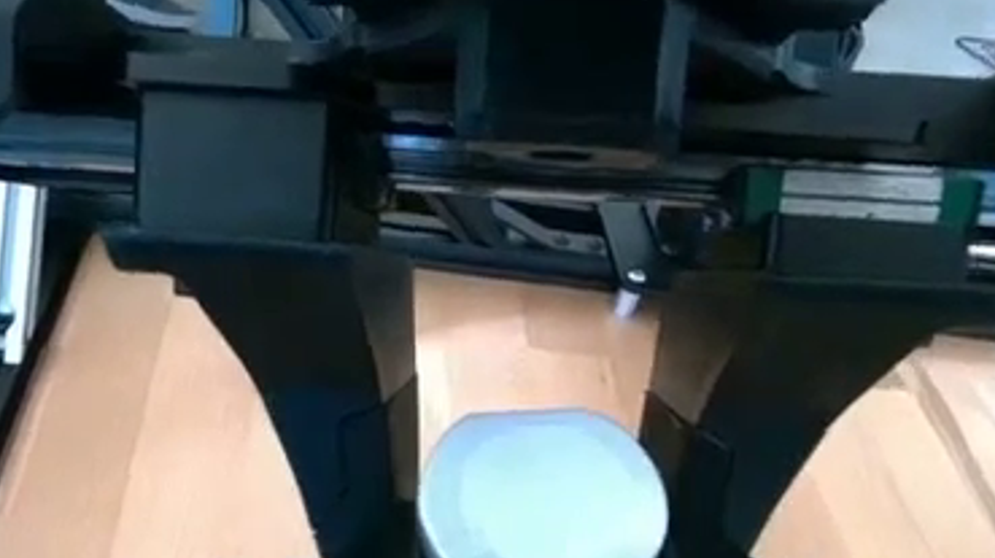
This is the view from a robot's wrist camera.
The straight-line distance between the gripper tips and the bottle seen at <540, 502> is 1.9cm.
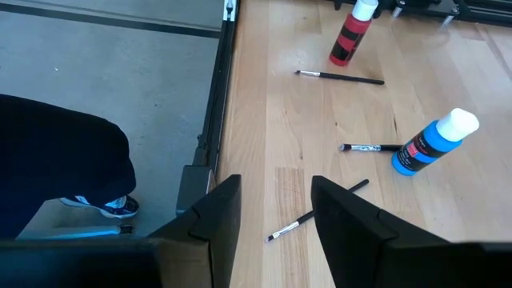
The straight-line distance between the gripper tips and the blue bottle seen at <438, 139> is 23.7cm.
